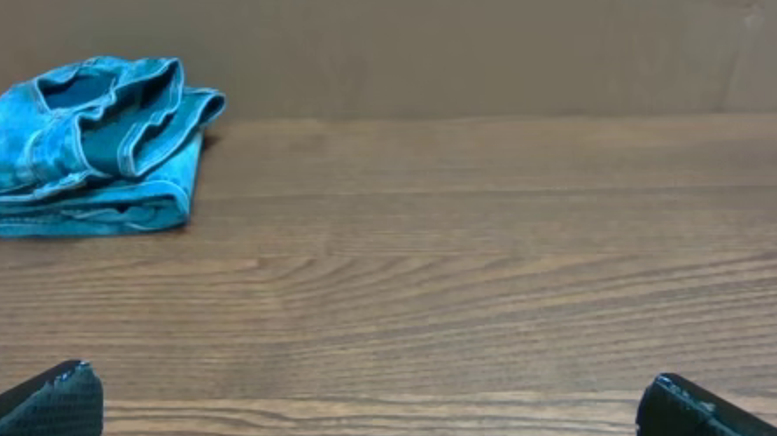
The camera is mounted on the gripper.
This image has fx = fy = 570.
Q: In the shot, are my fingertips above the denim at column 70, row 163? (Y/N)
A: N
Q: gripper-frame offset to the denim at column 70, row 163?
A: left by 215 millimetres / down by 84 millimetres / forward by 297 millimetres
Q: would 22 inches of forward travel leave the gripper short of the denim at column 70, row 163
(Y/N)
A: N
